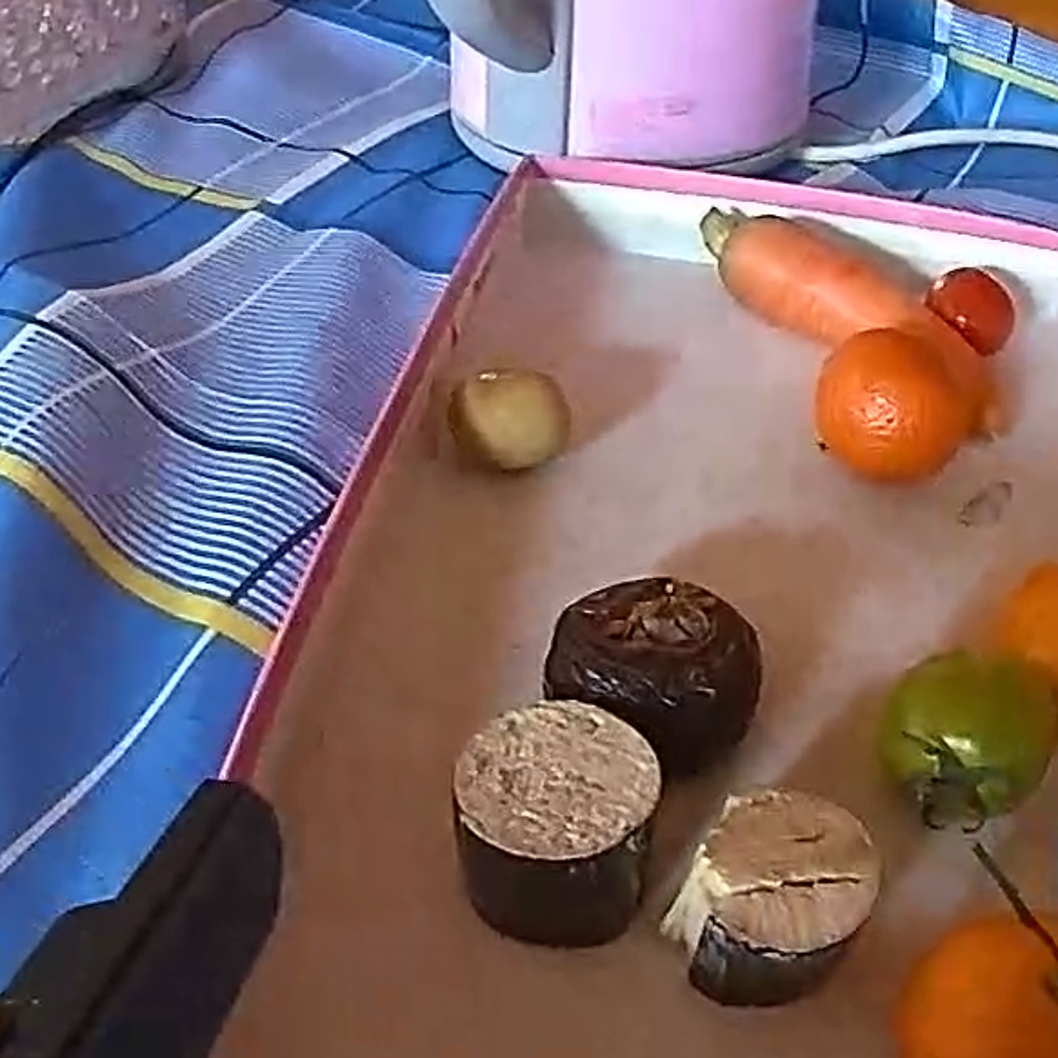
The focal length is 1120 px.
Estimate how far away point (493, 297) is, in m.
0.315
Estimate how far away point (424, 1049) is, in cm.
16.1
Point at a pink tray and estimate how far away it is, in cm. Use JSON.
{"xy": [424, 1057], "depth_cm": 16.0}
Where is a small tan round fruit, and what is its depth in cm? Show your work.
Pixel: (504, 417)
Endpoints: (448, 420), (569, 420)
Apparent span = 569 - 448 = 121 px
Physical span ≈ 2.9 cm
Depth = focal length · physical span / apparent span = 1120 · 2.9 / 121 = 26.8 cm
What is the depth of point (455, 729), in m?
0.211
